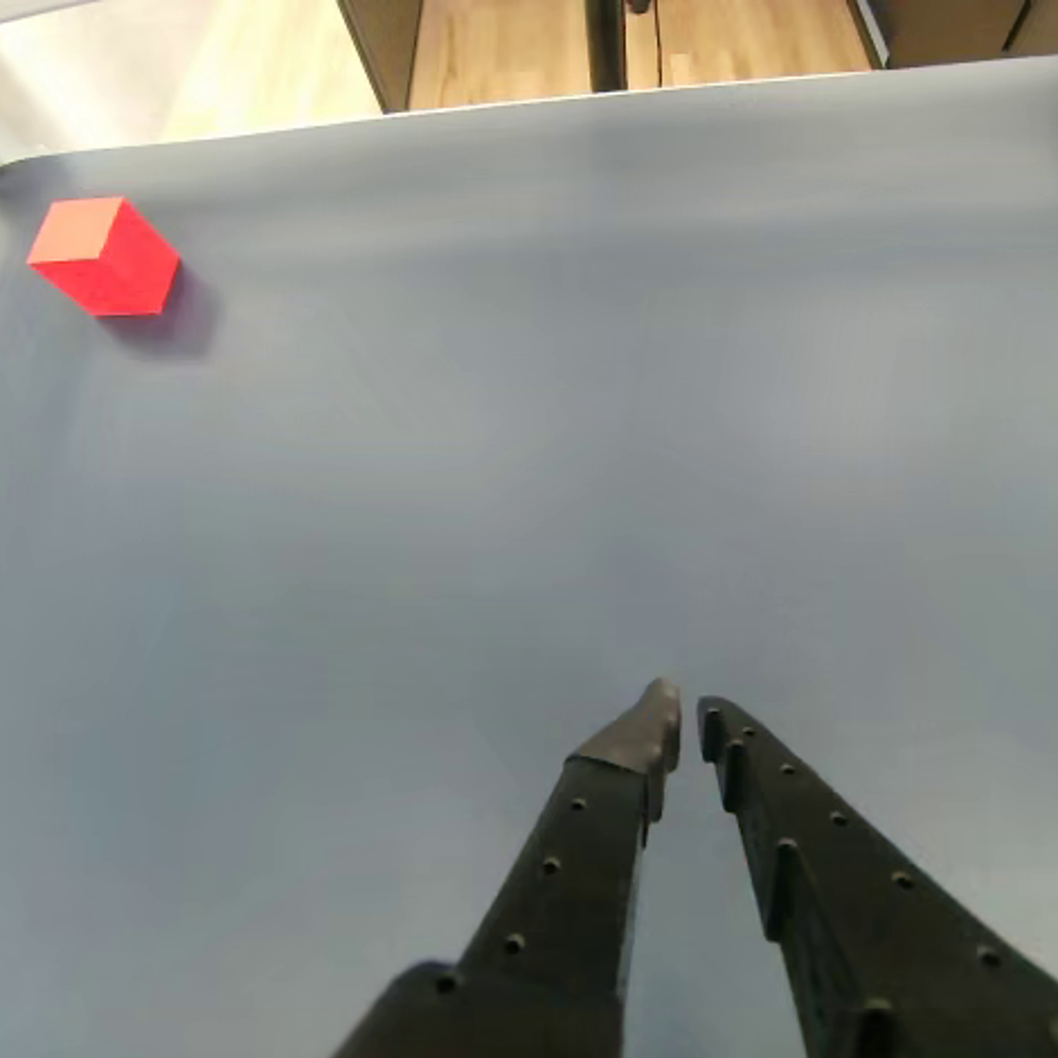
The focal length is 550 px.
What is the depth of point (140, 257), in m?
0.208
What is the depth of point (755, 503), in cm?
17.8
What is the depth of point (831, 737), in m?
0.158
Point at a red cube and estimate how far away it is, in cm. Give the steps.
Pixel: (106, 253)
Edges: (73, 301), (141, 214)
Apparent span = sqrt((141 - 73)**2 + (301 - 214)**2) = 110 px
True span ~ 4.3 cm
Distance = focal length * true span / apparent span = 550 * 4.3 / 110 = 21.5 cm
